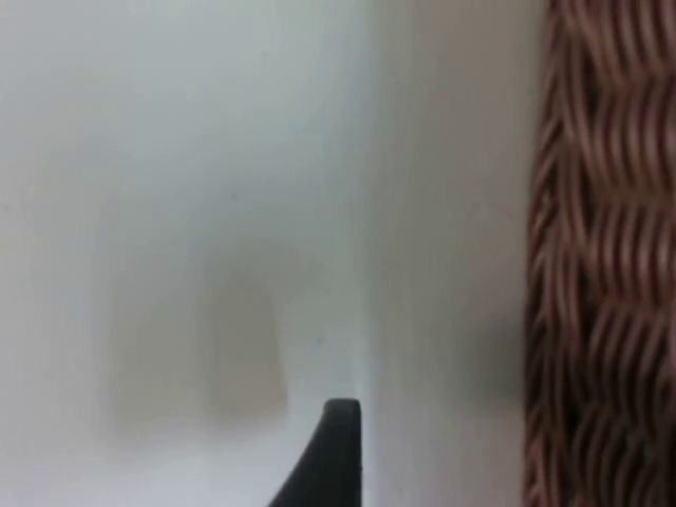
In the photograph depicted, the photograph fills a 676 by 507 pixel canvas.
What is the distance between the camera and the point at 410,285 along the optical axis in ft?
0.496

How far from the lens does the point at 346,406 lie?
0.459 ft

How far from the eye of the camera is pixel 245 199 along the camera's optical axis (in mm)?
130

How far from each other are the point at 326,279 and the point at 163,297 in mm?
35

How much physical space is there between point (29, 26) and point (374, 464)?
0.113 m

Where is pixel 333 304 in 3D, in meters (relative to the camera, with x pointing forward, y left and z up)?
(0.142, 0.002, -0.009)

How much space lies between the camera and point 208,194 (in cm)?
12.6

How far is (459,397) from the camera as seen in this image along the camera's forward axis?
0.162 metres

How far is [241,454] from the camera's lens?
135 millimetres

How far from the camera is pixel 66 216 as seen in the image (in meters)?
0.114

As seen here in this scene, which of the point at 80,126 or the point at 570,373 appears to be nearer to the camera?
the point at 80,126

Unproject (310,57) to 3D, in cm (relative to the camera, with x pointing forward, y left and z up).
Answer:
(13.3, 0.7, 4.2)

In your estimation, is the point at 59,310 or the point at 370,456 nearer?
the point at 59,310

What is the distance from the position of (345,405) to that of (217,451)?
2.8 cm

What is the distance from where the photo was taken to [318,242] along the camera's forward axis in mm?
138

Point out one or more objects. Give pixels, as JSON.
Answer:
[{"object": "woven wall", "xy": [602, 255]}]

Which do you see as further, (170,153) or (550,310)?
(550,310)

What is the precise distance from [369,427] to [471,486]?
0.037 meters
